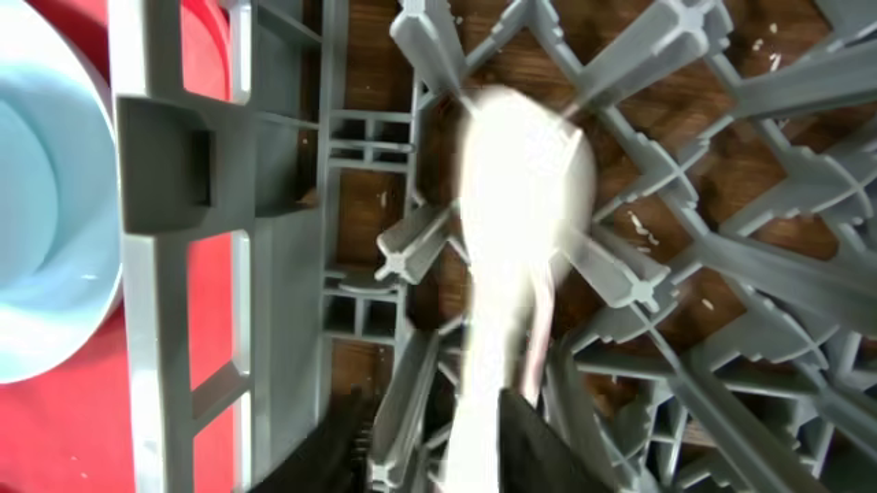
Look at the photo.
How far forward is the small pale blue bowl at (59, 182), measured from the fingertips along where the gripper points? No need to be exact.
13 centimeters

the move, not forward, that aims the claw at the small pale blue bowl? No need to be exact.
18 centimeters to the left / 1 centimeter up

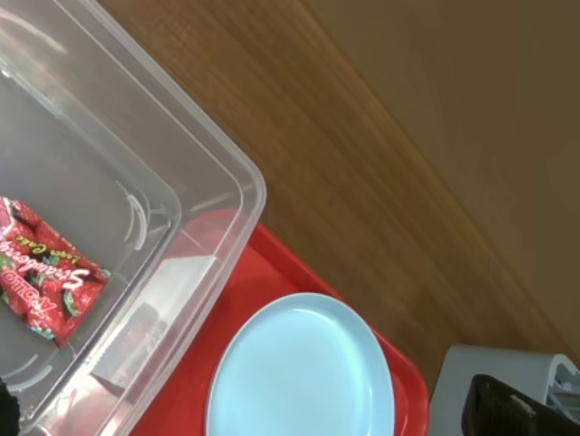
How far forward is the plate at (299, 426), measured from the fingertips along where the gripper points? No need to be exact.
19 centimeters

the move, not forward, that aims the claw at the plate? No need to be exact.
5 centimeters to the right / 23 centimeters down

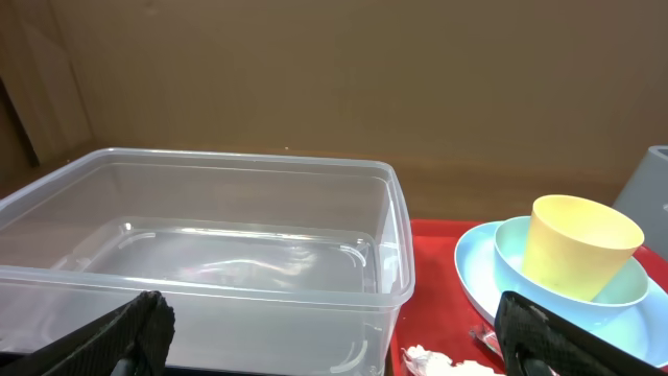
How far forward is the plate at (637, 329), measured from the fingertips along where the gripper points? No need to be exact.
13 centimeters

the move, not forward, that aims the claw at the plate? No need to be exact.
26 centimeters to the right / 16 centimeters down

